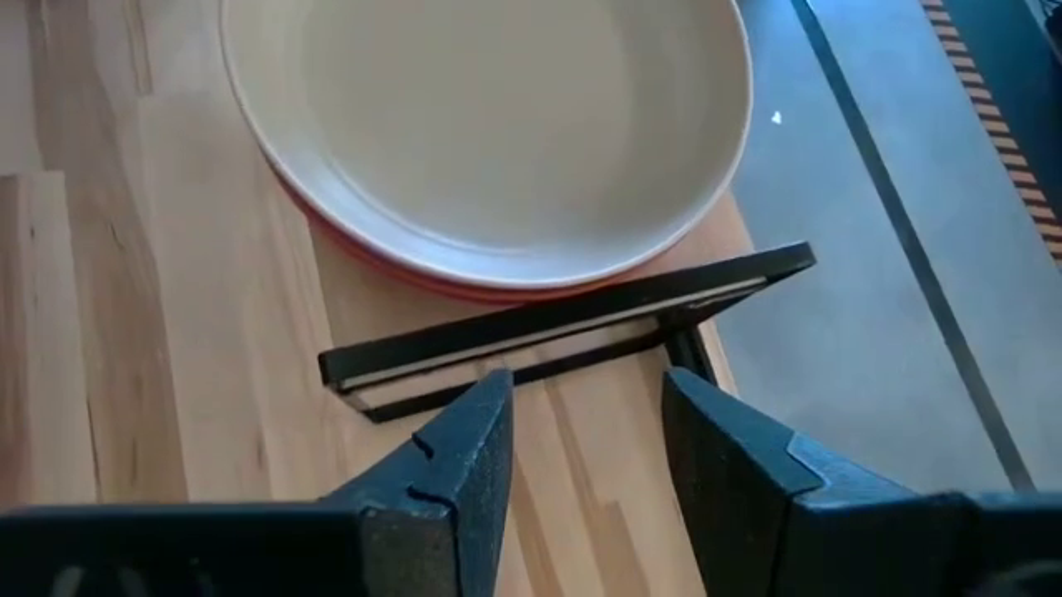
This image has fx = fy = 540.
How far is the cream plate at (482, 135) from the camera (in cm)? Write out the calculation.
Real size ≈ 17.2 cm
Opposite edges: (264, 151), (742, 151)
Apparent size = 742 - 264 = 478 px
Distance from the camera = focal length · real size / apparent size = 540 · 17.2 / 478 = 19.4 cm
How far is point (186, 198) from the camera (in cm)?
35.3
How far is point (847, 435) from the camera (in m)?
1.405
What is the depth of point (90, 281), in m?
0.327
